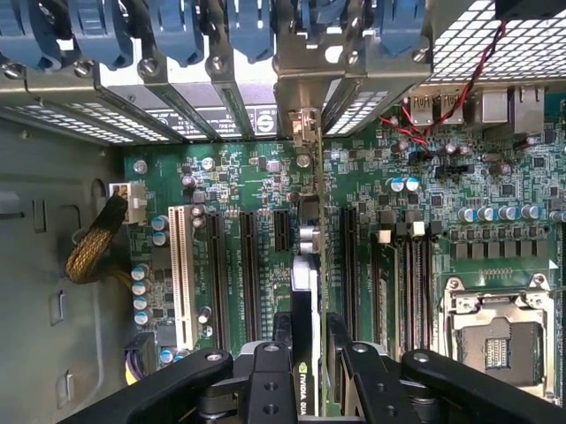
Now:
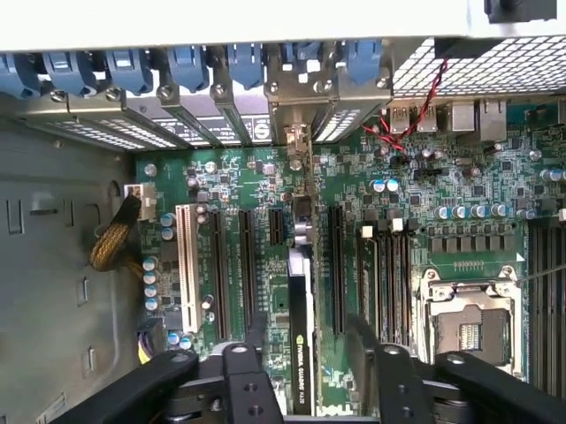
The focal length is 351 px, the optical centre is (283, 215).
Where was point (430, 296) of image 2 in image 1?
[453, 307]
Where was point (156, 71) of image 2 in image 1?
[138, 40]
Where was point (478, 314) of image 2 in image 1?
[507, 328]
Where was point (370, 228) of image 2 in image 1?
[388, 232]
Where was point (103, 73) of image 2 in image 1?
[69, 42]
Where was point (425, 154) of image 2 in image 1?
[450, 149]
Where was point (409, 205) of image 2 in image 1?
[429, 206]
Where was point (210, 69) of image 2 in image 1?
[206, 37]
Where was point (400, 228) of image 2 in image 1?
[421, 232]
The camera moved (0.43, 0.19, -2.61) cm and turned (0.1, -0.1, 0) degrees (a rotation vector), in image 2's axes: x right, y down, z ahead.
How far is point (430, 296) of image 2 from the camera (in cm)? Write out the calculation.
In image 1: (453, 307)
Lens distortion: small
Corrected for the turn = (453, 307) rotated by (-0.1, 0.1, 0) degrees = (454, 308)
Parallax in x = 454 - 430 = 24 px
Pixels from centre = 454 - 283 = 171 px
Depth = (focal length * move right - pixels from centre * move ahead) / parallax = (351 * 0.43 - 171 * (-2.61)) / 24 = (150.93 - (-446.31)) / 24 = 597.24 / 24 = 24.9 cm
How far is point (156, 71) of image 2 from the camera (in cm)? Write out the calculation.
In image 1: (138, 40)
Lens distortion: small
Corrected for the turn = (138, 40) rotated by (-0.1, 0.1, 0) degrees = (139, 41)
Parallax in y = 41 - 71 = -30 px
Pixels from centre = 41 - 215 = -174 px
Depth = (focal length * move down - pixels from centre * move ahead) / parallax = (351 * 0.19 - (-174) * (-2.61)) / (-30) = (66.69 - 454.14) / (-30) = -387.45 / (-30) = 12.9 cm
